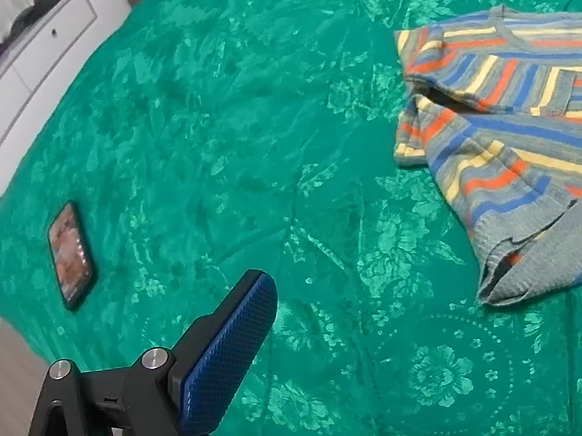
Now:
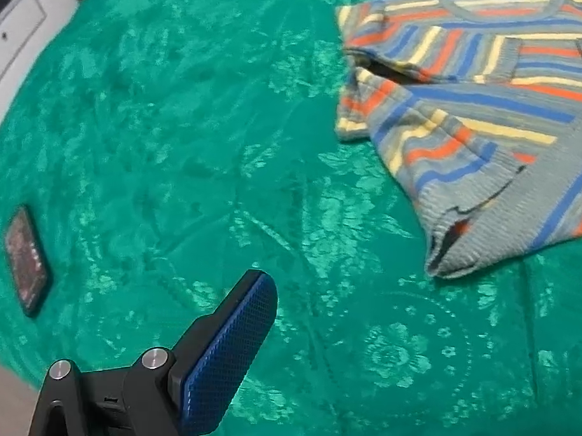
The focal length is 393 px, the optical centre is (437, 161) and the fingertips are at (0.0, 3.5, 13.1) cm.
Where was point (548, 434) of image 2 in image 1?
out of view
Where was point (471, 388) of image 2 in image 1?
[509, 411]
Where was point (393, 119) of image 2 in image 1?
[451, 148]
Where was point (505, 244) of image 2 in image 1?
[554, 276]
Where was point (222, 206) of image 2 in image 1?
[278, 222]
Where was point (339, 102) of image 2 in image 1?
[398, 127]
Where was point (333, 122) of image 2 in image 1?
[392, 147]
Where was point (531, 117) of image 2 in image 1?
out of view
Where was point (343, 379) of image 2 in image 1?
[388, 395]
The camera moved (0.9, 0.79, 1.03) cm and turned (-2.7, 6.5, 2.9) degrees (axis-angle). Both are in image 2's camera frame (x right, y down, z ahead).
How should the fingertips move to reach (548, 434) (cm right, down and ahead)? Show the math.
In image 1: out of view, so can't triangulate
Estimated depth ≈ 20.5 cm
Right of the camera ≈ 7.3 cm
Down from the camera ≈ 17.9 cm
Offset = (right, down, depth) - fingertips = (7.3, 17.9, 20.5) - (0.0, 3.5, 13.1) = (7.3, 14.4, 7.4) cm
Between the fingers? no
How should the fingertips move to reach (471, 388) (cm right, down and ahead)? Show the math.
In image 1: (509, 411)
Lens distortion: too large to triangulate
Estimated depth ≈ 22.2 cm
Right of the camera ≈ 2.1 cm
Down from the camera ≈ 14.6 cm
Offset = (right, down, depth) - fingertips = (2.1, 14.6, 22.2) - (0.0, 3.5, 13.1) = (2.1, 11.1, 9.1) cm
Between the fingers? no
